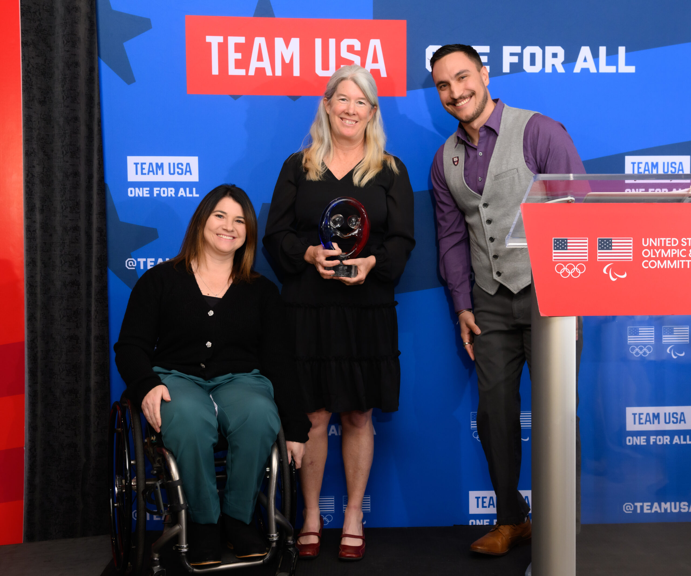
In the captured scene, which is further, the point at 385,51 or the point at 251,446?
the point at 385,51

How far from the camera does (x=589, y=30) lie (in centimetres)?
247

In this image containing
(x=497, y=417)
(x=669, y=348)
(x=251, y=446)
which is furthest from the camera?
(x=497, y=417)

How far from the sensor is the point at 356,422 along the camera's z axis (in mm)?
2227

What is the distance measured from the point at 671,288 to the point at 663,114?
185 cm

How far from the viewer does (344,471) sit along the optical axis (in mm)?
2443

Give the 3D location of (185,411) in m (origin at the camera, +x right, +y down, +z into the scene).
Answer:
(-0.49, 0.38, 1.70)

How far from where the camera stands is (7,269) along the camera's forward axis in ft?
7.68

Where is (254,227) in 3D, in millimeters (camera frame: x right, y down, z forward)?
(-343, -230, 2096)

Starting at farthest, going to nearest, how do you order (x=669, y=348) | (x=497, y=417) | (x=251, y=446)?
(x=497, y=417) > (x=251, y=446) > (x=669, y=348)

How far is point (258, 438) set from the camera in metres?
1.73

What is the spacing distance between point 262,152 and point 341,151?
0.39m

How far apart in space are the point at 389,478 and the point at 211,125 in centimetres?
175

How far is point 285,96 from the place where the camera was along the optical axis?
7.91 ft

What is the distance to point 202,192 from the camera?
241cm

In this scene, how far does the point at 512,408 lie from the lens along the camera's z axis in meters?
2.15

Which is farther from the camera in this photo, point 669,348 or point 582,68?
point 582,68

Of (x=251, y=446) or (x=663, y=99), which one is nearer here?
(x=251, y=446)

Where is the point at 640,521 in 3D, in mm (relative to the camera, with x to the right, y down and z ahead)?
(599, 476, 1125)

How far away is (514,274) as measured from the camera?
2.09m

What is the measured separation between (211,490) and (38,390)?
3.54 feet

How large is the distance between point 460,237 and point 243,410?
116 centimetres

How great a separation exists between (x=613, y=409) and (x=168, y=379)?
134cm
